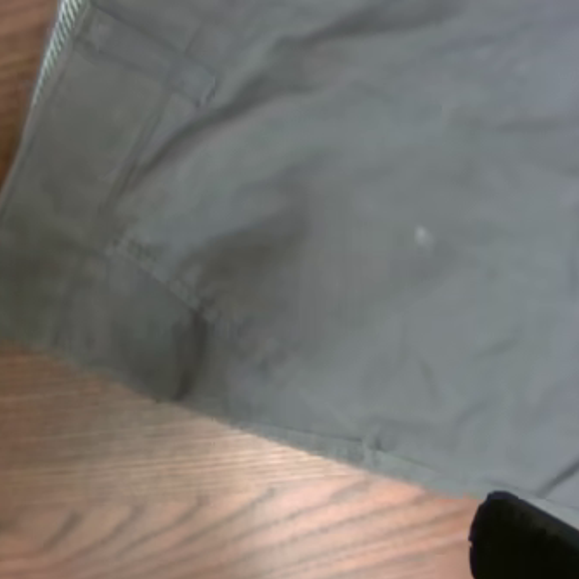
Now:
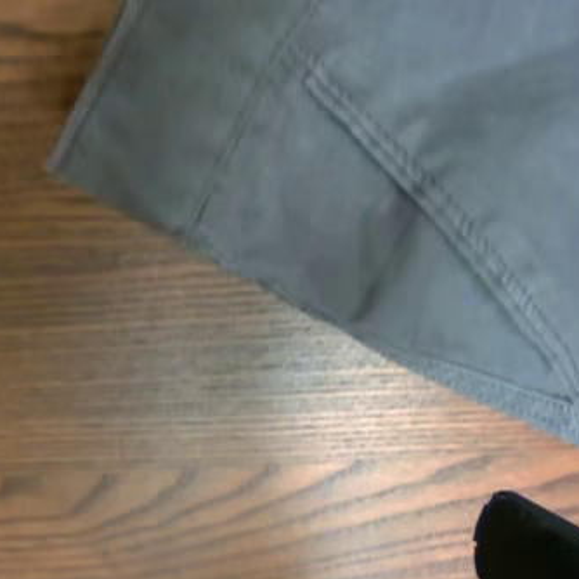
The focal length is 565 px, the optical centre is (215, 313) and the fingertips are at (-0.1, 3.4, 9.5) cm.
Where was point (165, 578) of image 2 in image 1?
out of view
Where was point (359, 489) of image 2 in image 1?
[275, 513]
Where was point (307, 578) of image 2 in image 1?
out of view
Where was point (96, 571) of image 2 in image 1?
out of view
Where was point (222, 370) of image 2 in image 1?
[160, 421]
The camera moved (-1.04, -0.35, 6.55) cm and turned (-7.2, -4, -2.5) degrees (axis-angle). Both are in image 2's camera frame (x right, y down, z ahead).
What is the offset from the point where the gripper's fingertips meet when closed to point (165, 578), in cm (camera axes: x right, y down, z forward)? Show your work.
Same point in image 1: out of view, so can't triangulate
Depth by eye ≈ 24.1 cm
Right of the camera = (x - centre x) * depth / focal length = (165 - 215) * 24.1 / 565 = -2.1 cm
Down from the camera = (y - centre y) * depth / focal length = (578 - 313) * 24.1 / 565 = 11.3 cm
From the fingertips = (right, down, depth) - fingertips = (-2.1, 11.3, 24.1) - (-0.1, 3.4, 9.5) = (-2.0, 7.9, 14.6) cm
Would the fingertips close on that exact spot? no
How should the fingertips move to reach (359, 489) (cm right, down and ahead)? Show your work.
Same point in image 1: (275, 513)
Lens distortion: small
Without the rotation = (275, 513) rotated by (7.2, 4, 2.5) degrees = (305, 441)
Disparity in x = 305 - 359 = -54 px
Pixels from centre = 305 - 215 = 90 px
Depth = (focal length * move right - pixels from centre * move ahead) / disparity = (565 * (-1.04) - 90 * 6.55) / (-54) = (-587.6 - 589.5) / (-54) = -1177.1 / (-54) = 21.8 cm
Right of the camera = (x - centre x) * depth / focal length = (359 - 215) * 21.8 / 565 = 5.6 cm
Down from the camera = (y - centre y) * depth / focal length = (489 - 313) * 21.8 / 565 = 6.8 cm
From the fingertips = (right, down, depth) - fingertips = (5.6, 6.8, 21.8) - (-0.1, 3.4, 9.5) = (5.7, 3.4, 12.3) cm
Would the fingertips close on that exact spot? no
